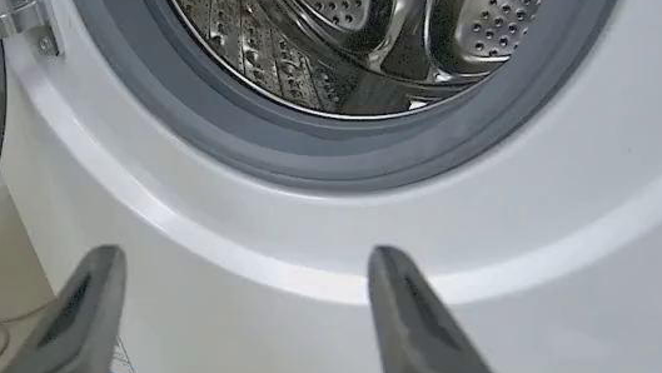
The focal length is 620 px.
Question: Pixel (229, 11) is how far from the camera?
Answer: 723 mm

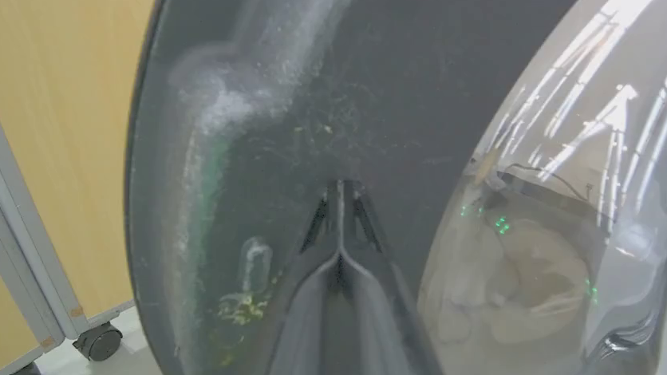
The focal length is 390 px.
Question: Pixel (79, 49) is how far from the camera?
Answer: 550 mm

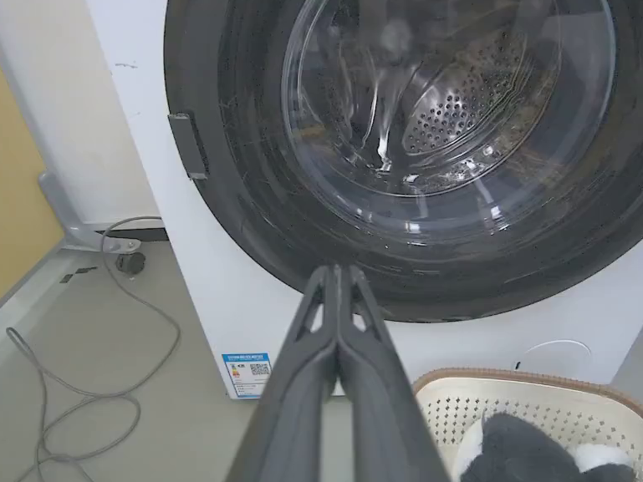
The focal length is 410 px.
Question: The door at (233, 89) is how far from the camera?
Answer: 372 mm

